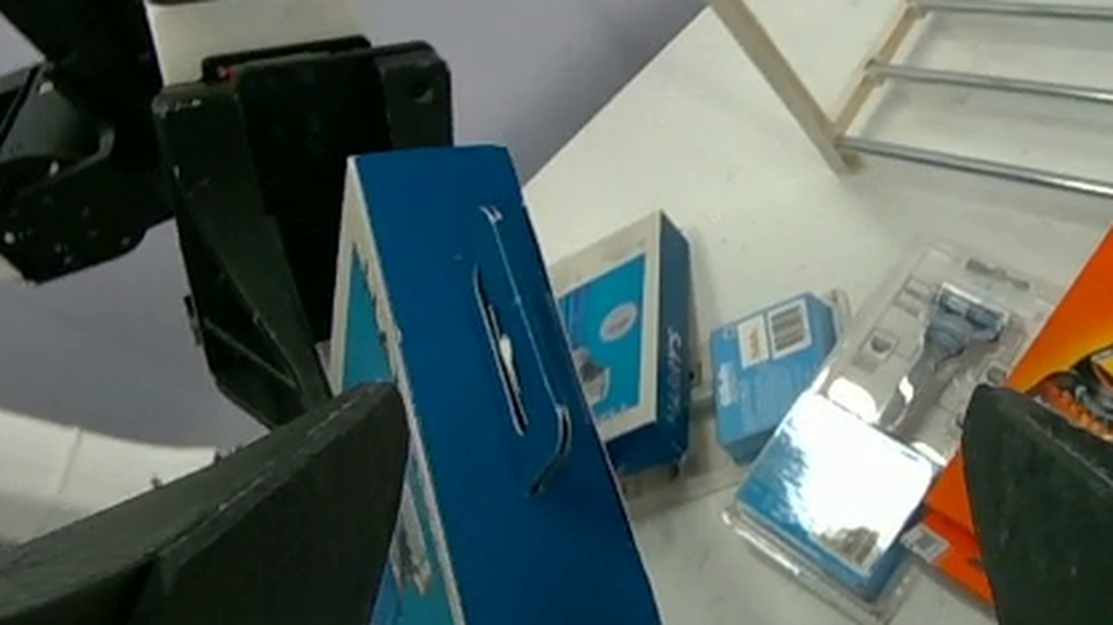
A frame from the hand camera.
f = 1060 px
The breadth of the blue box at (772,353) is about 8.9 cm.
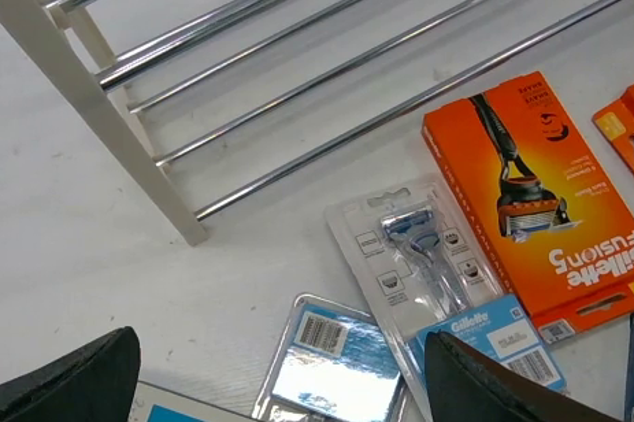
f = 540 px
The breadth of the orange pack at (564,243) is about 10.2 cm.
